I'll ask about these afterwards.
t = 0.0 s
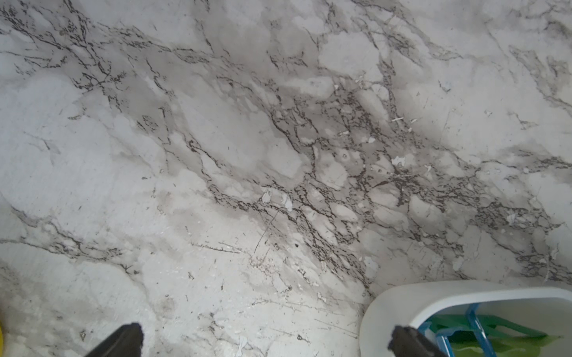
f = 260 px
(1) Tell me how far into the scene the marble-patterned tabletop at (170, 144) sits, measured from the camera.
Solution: 8.0 inches
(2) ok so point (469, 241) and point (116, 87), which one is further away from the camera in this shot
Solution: point (469, 241)
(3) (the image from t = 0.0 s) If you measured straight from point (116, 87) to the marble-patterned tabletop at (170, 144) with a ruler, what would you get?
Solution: 2.3 inches
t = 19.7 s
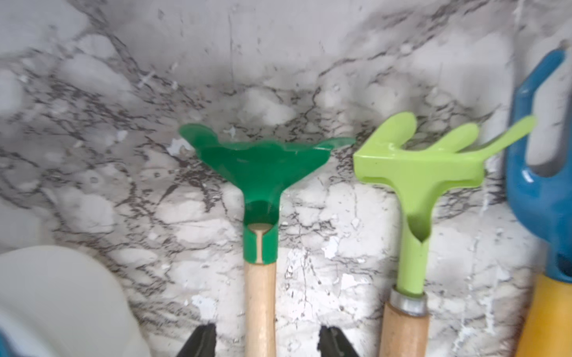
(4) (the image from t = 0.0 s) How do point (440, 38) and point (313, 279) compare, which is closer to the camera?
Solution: point (313, 279)
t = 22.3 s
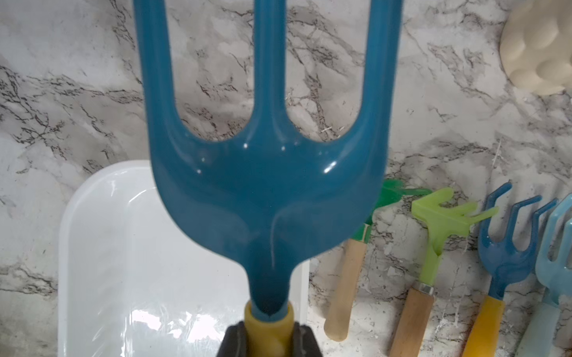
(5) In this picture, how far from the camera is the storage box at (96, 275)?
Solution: 8.4 inches
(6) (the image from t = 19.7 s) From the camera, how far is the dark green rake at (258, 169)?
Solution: 5.2 inches
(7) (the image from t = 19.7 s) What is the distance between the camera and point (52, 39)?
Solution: 4.9 inches
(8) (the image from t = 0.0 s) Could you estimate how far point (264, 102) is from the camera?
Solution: 8.7 inches
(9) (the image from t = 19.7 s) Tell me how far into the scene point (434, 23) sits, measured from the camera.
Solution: 5.8 inches
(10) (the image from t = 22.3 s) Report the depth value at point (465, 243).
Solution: 12.1 inches
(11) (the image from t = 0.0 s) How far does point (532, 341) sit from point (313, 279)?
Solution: 6.8 inches
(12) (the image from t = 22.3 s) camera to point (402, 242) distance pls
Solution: 11.3 inches
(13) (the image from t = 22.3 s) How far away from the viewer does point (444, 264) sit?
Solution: 11.9 inches
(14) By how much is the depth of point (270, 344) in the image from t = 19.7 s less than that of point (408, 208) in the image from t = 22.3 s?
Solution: 5.7 inches
